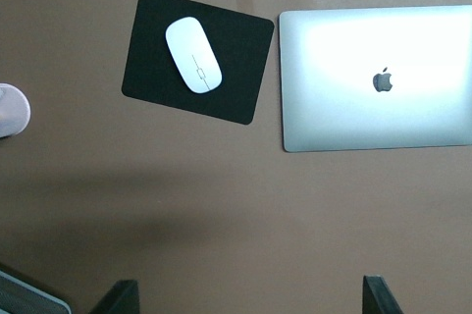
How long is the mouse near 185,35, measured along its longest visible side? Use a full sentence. The overall length of the mouse near 185,35 works out to 0.112 meters.
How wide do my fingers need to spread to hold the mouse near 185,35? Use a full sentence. The width of the mouse near 185,35 is 0.056 meters.
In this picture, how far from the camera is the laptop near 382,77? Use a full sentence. The distance between the lens and the laptop near 382,77 is 0.574 meters.
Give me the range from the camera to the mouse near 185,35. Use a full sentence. The z-distance from the camera to the mouse near 185,35 is 0.550 meters.
